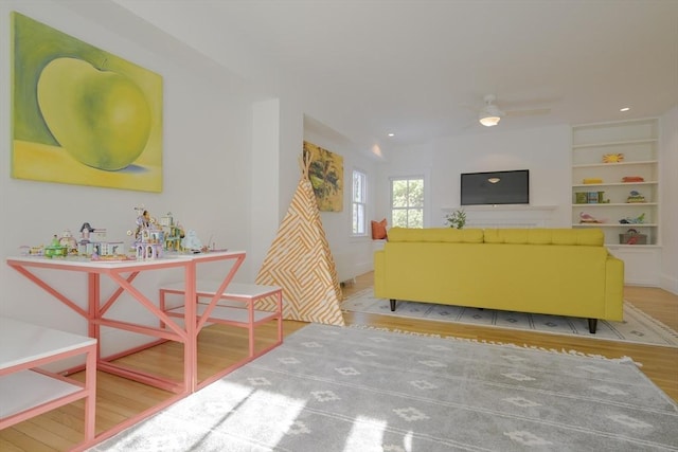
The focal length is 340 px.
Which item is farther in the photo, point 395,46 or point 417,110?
point 417,110

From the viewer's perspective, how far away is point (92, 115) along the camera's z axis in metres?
2.17

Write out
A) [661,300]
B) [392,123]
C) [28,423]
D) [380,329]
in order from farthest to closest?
[392,123], [661,300], [380,329], [28,423]

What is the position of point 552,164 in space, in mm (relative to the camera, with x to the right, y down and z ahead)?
(3654, -1052, 5832)

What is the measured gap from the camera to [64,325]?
204 centimetres

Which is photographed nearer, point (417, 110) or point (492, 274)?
point (492, 274)

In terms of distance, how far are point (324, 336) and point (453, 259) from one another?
1.44 meters

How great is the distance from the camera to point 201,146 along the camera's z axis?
3.02 metres

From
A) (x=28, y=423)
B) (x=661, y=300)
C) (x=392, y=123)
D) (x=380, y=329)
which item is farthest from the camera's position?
(x=392, y=123)

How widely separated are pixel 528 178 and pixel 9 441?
6742mm

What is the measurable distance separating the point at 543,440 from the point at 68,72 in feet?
10.2

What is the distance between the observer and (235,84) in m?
3.19

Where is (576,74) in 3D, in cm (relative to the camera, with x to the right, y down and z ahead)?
(262, -167, 375)

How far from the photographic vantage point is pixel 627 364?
86.1 inches

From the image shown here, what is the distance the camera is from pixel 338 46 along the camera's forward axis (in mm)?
3145

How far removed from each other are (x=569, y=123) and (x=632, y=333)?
4.04 metres

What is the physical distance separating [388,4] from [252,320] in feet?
8.15

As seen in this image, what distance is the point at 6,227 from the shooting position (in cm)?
180

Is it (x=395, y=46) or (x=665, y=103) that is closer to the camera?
(x=395, y=46)

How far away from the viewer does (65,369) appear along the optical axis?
6.57 feet

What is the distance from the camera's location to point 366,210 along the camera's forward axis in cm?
663

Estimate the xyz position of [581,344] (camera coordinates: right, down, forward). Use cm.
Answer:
(184, 90, 259)

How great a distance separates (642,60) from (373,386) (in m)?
4.15
